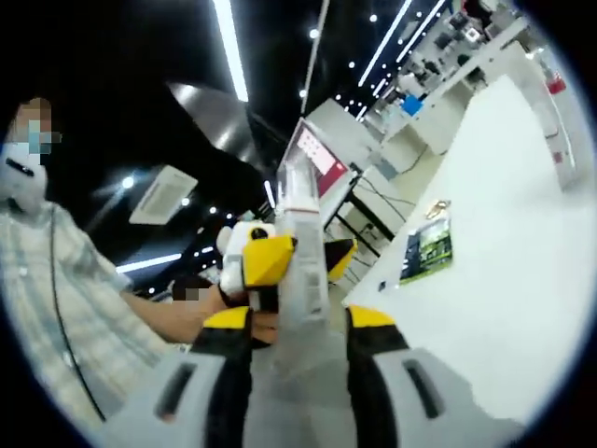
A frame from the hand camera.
At what distance from the camera does the point at (395, 168) appear?
about 11.2 feet
From the camera, how far is the point at (206, 244)?
about 17.0 feet
How far does the camera sit from the point at (403, 114)?
about 8.2 feet
How much further from the camera does the point at (415, 161) appear to be than the point at (303, 197)?
about 9.7 feet
Which lies at a shorter distance from the camera: the point at (437, 233) or the point at (445, 147)?
the point at (437, 233)
Please estimate how far the point at (403, 114) lies from the point at (415, 161).
about 3.2 feet
